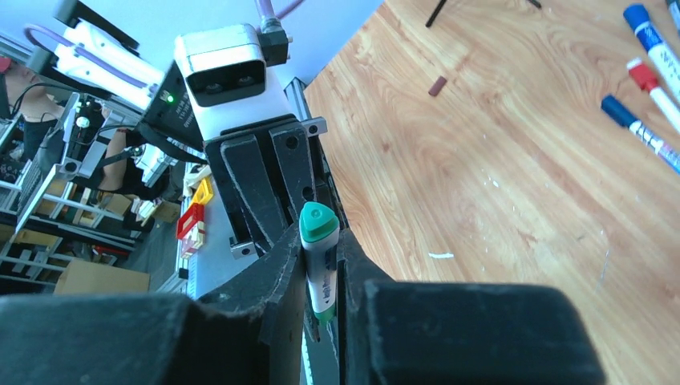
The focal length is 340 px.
In the real scene, the surface at <135, 258> and the surface at <587, 75> are separated by 4.859 m, point to point.
Along the camera's viewing axis, the surface at <42, 224> is 4.027 m out.
With the surface at <240, 34> set to zero depth, the surface at <394, 102> sits at 0.404 m.
In the real scene, the surface at <42, 224> and the surface at <451, 169> are separated by 5.116 m, point to point.
